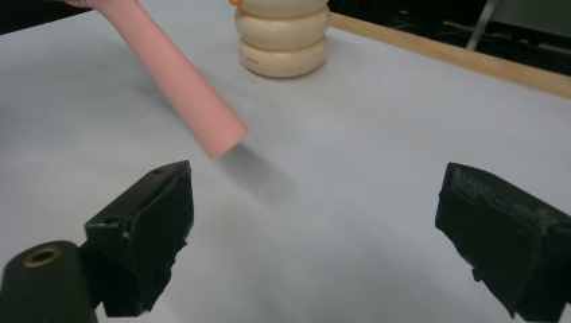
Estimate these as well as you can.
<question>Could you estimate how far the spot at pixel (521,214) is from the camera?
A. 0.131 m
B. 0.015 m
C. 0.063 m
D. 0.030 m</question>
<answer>C</answer>
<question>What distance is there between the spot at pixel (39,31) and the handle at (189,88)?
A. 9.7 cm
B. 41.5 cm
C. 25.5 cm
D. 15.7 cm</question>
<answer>B</answer>
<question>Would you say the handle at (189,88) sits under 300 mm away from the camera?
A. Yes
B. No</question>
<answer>A</answer>
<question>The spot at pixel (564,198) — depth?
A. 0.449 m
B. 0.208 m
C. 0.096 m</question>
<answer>B</answer>
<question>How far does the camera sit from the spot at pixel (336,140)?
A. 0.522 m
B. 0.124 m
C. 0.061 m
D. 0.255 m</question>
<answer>D</answer>
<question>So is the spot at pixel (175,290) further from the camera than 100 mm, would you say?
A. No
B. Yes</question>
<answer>B</answer>
